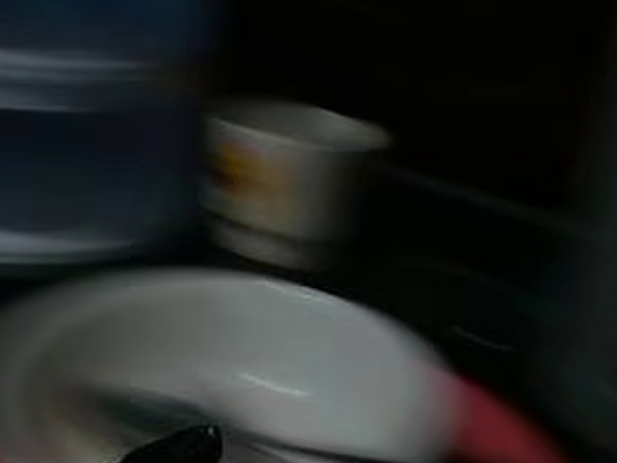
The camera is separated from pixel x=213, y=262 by 484 millimeters.
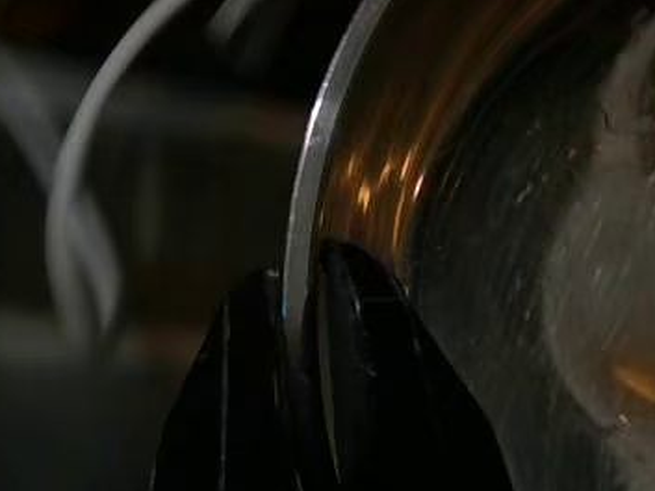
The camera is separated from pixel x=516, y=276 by 138 millimeters.
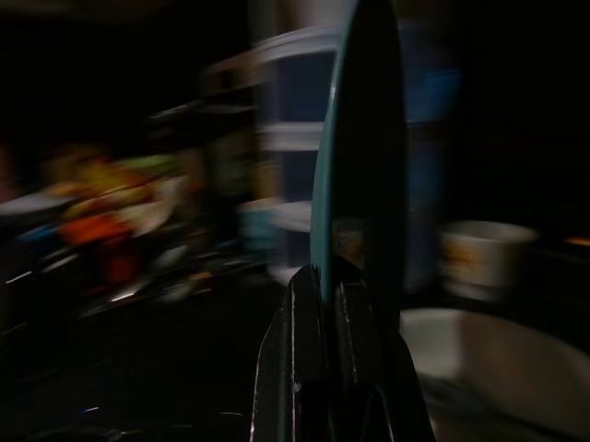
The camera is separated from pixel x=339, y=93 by 97 millimeters.
